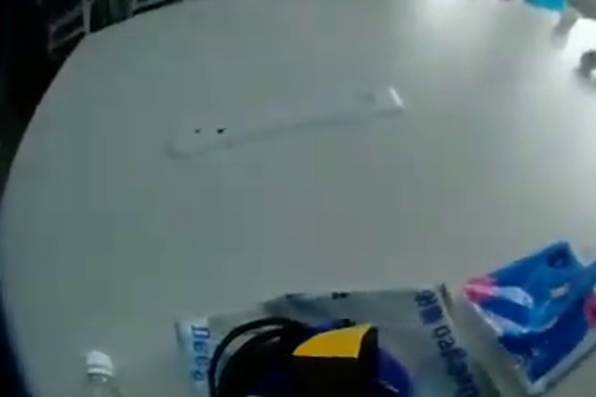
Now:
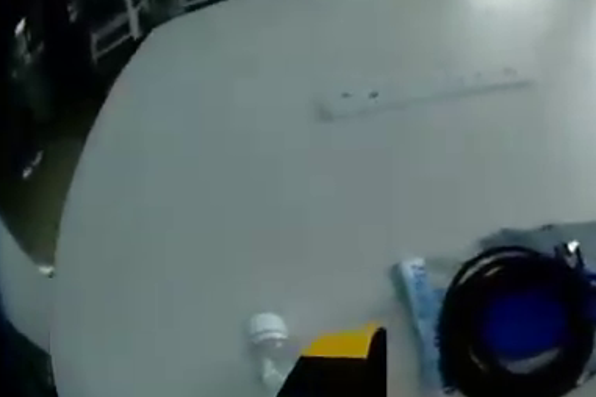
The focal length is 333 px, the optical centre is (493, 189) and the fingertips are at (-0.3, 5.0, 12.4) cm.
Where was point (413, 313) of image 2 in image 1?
[190, 373]
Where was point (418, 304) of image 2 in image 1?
[194, 364]
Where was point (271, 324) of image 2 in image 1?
[100, 360]
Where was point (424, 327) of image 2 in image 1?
[201, 388]
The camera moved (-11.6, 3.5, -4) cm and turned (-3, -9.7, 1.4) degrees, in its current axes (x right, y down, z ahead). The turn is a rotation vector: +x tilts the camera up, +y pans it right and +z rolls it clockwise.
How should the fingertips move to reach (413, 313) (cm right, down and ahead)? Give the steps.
Same point in image 1: (190, 373)
Lens distortion: too large to triangulate
Depth by eye ≈ 19.5 cm
Right of the camera ≈ -5.0 cm
Down from the camera ≈ 7.8 cm
Offset = (right, down, depth) - fingertips = (-5.0, 7.8, 19.5) - (-0.3, 5.0, 12.4) = (-4.7, 2.8, 7.1) cm
If I closed now, would that point be between the fingertips? no
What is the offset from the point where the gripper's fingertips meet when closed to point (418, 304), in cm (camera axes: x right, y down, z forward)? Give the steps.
Same point in image 1: (194, 364)
Lens distortion: too large to triangulate
Depth by eye ≈ 20.0 cm
Right of the camera ≈ -4.8 cm
Down from the camera ≈ 7.3 cm
Offset = (right, down, depth) - fingertips = (-4.8, 7.3, 20.0) - (-0.3, 5.0, 12.4) = (-4.5, 2.3, 7.6) cm
If I closed now, would that point be between the fingertips? no
